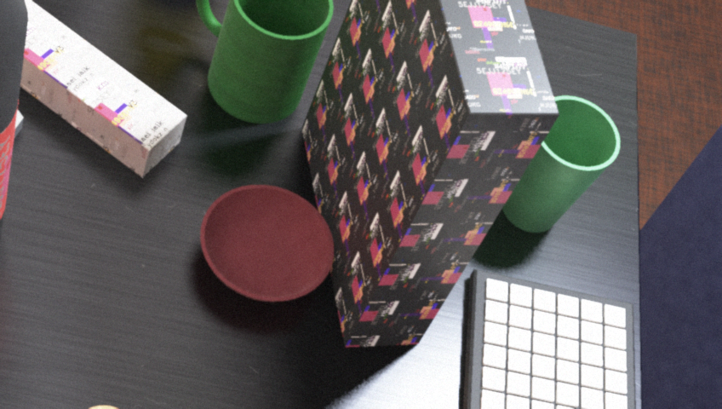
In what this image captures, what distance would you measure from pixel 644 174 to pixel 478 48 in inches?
66.40

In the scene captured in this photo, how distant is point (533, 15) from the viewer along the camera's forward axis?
1.323m

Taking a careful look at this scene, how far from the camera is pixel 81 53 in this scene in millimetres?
1124

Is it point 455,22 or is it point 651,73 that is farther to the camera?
point 651,73

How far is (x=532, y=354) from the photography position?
110.9cm

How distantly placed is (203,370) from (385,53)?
0.255 metres

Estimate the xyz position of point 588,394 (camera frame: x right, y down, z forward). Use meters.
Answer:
(0.167, 0.139, 1.099)

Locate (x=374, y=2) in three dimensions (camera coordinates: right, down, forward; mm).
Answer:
(9, -136, 1015)

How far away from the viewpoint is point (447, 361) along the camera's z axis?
110.3cm

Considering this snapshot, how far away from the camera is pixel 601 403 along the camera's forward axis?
1.097 meters

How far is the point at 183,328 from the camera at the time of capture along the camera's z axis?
1.061 m

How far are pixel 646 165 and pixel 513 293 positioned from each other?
4.780 feet

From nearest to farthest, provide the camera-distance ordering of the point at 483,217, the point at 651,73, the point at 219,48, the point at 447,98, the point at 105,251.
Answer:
the point at 447,98 < the point at 483,217 < the point at 105,251 < the point at 219,48 < the point at 651,73

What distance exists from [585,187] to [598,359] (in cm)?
12.9

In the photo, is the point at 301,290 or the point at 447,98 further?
the point at 301,290

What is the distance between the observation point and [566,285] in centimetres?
117.0

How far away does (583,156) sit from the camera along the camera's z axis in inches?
45.95
